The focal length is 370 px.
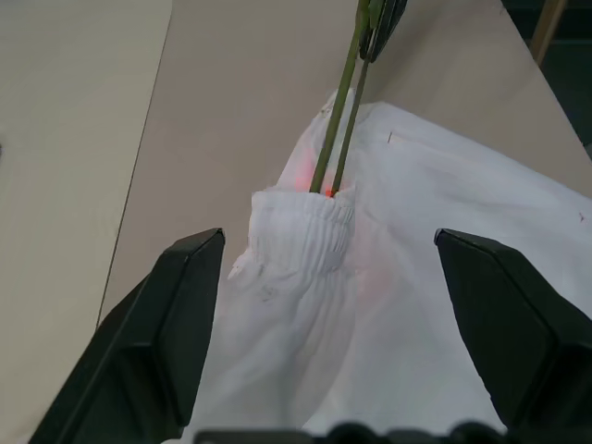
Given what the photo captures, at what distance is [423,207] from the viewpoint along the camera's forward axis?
258 mm

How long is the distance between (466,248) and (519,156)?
8.60 inches

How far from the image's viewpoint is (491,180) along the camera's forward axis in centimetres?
25.7

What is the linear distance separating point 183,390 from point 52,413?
22 mm

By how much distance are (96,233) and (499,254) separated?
33.4cm

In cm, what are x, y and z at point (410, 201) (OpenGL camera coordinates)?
(8.3, 1.6, -26.2)

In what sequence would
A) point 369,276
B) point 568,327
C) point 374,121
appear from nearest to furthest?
point 568,327 < point 369,276 < point 374,121

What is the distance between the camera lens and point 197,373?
0.250ft

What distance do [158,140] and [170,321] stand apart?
0.345m

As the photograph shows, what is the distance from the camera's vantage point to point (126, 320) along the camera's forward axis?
6.2 centimetres

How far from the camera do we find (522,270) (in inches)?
2.84

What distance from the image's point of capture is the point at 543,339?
62 millimetres

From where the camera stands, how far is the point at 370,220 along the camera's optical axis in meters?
0.260

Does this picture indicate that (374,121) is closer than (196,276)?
No

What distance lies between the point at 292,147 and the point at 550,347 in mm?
274

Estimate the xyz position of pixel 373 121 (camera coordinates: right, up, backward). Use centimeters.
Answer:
(6.6, 8.5, -30.6)

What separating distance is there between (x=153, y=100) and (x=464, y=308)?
1.350 feet

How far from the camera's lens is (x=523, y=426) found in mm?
68

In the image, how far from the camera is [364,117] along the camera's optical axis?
0.312m

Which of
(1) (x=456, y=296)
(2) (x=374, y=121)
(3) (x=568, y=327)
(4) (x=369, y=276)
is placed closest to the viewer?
(3) (x=568, y=327)

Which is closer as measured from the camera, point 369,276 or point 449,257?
point 449,257

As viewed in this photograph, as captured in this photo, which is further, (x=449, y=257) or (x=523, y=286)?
(x=449, y=257)

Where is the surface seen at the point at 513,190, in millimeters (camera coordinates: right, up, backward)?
(152, 23, -249)
